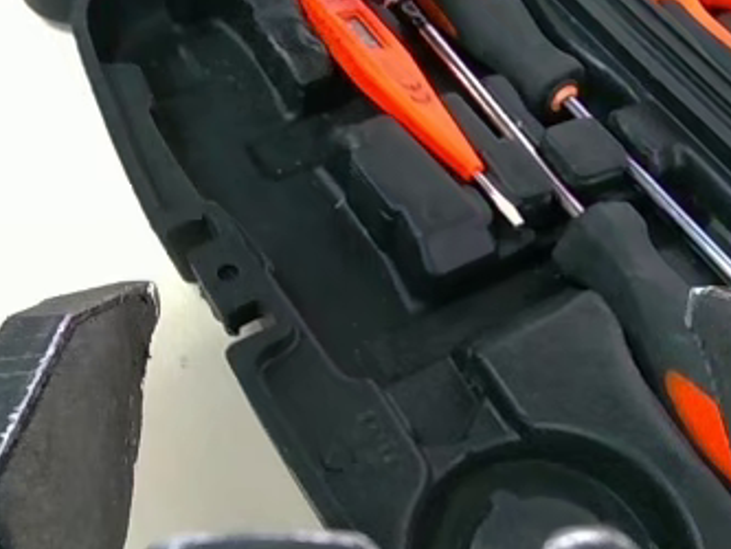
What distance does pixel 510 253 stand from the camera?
0.725 ft

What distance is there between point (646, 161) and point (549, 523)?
4.16 inches

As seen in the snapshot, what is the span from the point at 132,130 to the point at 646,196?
13.7 centimetres

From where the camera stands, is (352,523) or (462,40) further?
(462,40)

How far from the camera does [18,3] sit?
11.93 inches

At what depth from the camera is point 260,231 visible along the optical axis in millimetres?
232

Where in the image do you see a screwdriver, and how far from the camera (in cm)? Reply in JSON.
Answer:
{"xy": [521, 27], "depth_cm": 25.7}

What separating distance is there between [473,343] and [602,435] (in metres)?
0.04

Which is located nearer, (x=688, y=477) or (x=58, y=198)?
(x=688, y=477)

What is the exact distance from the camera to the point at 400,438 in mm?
183

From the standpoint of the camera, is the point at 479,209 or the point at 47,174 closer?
the point at 479,209

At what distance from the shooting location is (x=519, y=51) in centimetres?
25.3

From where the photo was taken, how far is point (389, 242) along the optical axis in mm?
224

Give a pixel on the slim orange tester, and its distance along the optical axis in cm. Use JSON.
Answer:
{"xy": [389, 71], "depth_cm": 24.1}

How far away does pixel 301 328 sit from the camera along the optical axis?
19.6 cm

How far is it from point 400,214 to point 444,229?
0.038 ft

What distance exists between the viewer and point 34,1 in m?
0.29

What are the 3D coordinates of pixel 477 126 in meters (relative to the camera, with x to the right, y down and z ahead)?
(0.031, -0.041, 0.238)

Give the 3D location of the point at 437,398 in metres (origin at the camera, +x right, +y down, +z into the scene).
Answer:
(0.016, 0.028, 0.196)
